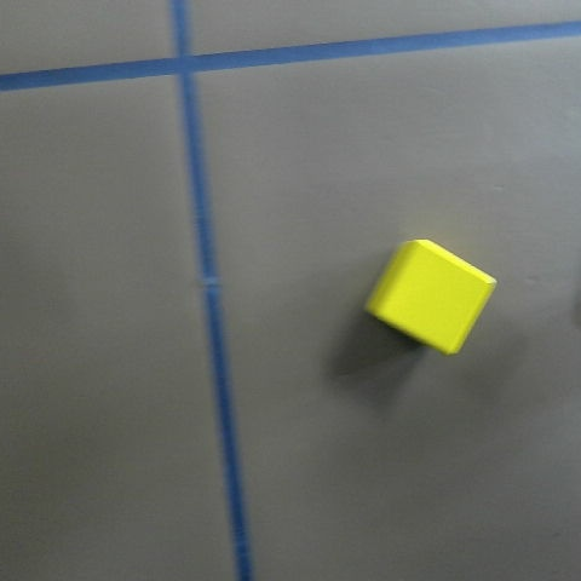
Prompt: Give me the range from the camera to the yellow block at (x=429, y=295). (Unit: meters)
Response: Its depth is about 0.292 m.

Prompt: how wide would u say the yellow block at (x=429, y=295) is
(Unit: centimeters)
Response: Roughly 5.5 cm.

